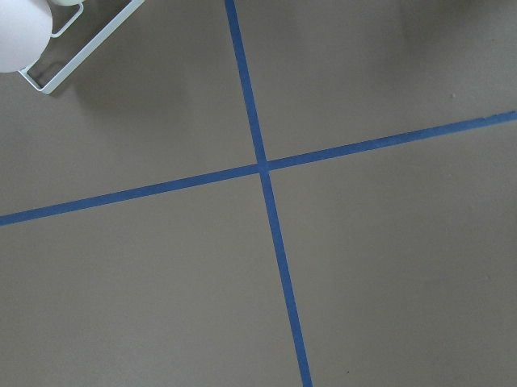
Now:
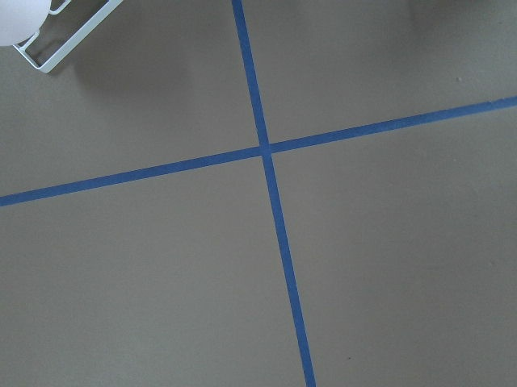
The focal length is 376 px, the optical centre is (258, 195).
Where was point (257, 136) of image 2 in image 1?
[254, 154]
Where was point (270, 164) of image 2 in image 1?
[267, 181]
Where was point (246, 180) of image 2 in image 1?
[244, 197]
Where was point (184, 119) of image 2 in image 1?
[183, 138]
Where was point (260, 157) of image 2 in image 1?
[258, 174]
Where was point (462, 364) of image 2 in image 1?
[460, 377]
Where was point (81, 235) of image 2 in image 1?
[82, 253]
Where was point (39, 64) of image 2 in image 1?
[40, 86]
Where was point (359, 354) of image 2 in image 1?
[357, 368]
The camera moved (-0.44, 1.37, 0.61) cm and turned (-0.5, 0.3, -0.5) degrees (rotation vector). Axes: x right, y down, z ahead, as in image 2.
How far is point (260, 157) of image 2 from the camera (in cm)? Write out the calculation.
Same point in image 1: (258, 174)
Lens distortion: small
Corrected for the turn = (258, 174) rotated by (0.5, -0.3, 0.5) degrees = (256, 171)
Disparity in y = 171 − 157 = 14 px
Pixels from centre = 171 − 195 = -24 px
Depth = (focal length × move down − pixels from centre × move ahead) ÷ disparity = (376 × 1.37 − (-24) × 0.61) ÷ 14 = (515.12 − (-14.64)) ÷ 14 = 529.76 ÷ 14 = 37.8 cm
